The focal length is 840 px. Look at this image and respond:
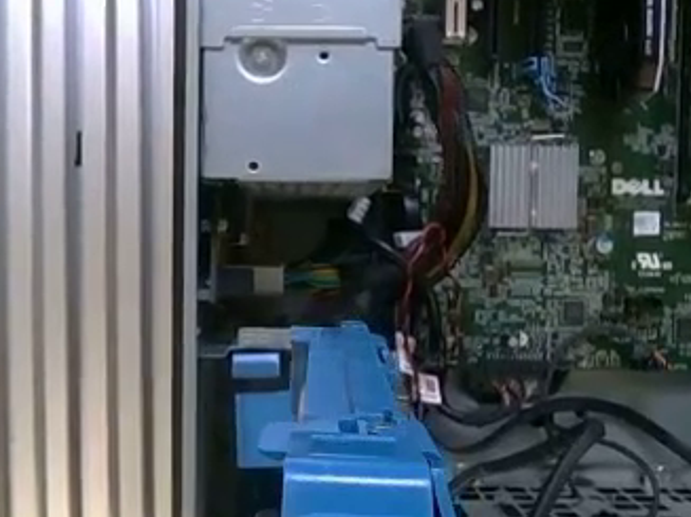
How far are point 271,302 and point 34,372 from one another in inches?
6.40

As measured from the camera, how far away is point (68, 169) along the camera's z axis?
0.43 m

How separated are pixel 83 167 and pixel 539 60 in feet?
0.78

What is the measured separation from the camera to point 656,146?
0.43m

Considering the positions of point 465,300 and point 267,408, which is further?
point 465,300

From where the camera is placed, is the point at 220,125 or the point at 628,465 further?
the point at 628,465

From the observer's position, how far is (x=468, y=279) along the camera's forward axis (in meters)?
0.43

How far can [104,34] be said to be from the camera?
1.416ft

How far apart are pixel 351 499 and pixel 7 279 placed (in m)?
0.36

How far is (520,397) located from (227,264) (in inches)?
7.48

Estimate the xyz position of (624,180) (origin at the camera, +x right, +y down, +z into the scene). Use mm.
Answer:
(139, -39, 435)

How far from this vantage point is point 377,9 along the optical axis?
27.7 centimetres

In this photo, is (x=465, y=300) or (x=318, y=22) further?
(x=465, y=300)

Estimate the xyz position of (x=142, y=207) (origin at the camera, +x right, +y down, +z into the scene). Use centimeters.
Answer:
(-10.7, -2.7, 43.4)

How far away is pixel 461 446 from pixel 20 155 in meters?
0.28

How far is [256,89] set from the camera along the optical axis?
0.28 m

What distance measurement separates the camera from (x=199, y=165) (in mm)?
273

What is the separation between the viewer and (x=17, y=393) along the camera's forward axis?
1.402 feet

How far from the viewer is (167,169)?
1.424 feet

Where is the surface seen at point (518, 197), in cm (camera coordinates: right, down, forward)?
(8.5, -3.0, 42.4)

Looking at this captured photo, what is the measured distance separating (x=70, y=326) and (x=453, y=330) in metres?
0.20
